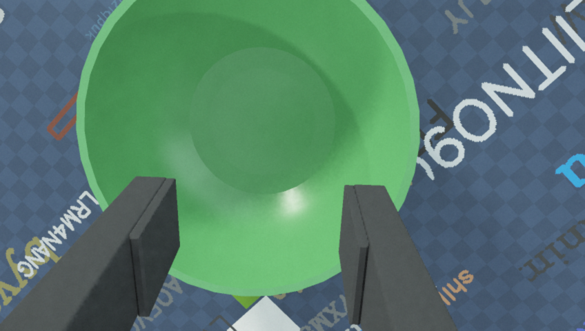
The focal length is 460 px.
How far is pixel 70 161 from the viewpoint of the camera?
0.212m

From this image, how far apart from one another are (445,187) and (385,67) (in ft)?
0.226

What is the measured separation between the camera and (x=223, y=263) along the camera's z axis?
179 mm

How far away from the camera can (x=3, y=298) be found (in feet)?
0.754

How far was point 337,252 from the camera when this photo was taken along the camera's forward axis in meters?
0.167

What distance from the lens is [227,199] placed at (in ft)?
0.653

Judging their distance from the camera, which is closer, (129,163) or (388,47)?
(388,47)

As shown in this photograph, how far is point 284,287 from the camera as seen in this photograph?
16.5cm

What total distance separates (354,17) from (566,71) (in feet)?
0.314

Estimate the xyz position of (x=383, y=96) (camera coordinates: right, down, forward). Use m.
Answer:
(0.033, -0.025, 0.167)

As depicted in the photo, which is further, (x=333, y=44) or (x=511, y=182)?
(x=511, y=182)

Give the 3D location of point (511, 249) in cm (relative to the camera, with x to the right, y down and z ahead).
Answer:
(9.6, 3.7, 20.1)

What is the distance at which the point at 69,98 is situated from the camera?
0.675ft

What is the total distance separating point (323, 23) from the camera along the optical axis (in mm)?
169

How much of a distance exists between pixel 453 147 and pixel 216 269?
11.0cm

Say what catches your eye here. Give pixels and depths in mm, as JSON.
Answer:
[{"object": "bowl", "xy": [250, 128], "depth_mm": 197}]

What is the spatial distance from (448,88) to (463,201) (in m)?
0.049
